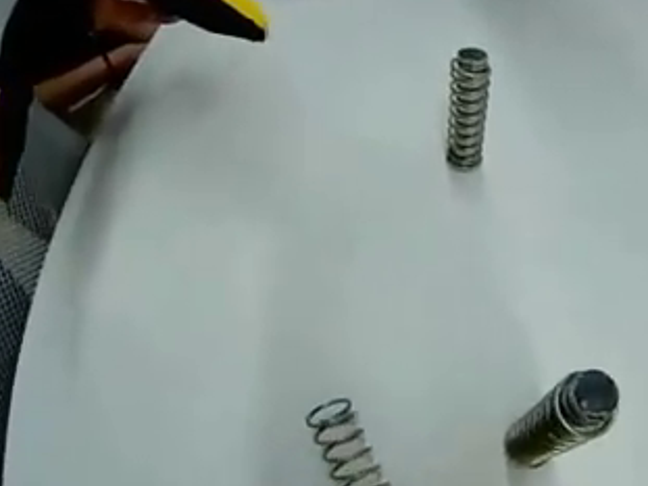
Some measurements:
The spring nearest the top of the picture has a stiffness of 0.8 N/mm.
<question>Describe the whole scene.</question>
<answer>Three metal coil springs are spread out on a smooth white tabletop with a curved edge, and one of them is cut off by the bottom of the picture. At the top left, part of a hand can be seen near a black and yellow object. Some patterned grey material shows beyond the table's edge on the left.</answer>
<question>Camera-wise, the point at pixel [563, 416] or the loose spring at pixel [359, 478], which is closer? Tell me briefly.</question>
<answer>The point at pixel [563, 416] is closer.</answer>
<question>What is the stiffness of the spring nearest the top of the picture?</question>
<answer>0.8 N/mm</answer>
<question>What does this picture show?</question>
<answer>It shows three metal coil springs on a white table, with part of a hand and a black and yellow object at the top left.</answer>
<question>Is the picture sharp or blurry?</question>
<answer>Blurry</answer>
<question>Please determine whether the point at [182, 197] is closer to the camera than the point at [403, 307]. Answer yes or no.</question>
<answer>no</answer>
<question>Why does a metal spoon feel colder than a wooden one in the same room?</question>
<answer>Metal conducts heat away from your hand faster than wood does.</answer>
